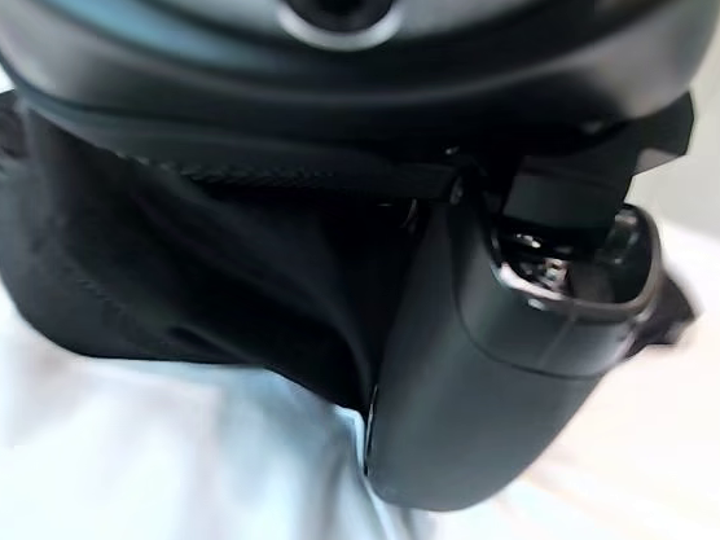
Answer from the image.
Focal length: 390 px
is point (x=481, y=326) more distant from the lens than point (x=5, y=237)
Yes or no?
no
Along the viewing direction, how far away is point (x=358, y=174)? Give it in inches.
Roughly 2.5 inches from the viewpoint.
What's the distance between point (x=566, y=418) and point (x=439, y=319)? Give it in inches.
1.1 inches or so.
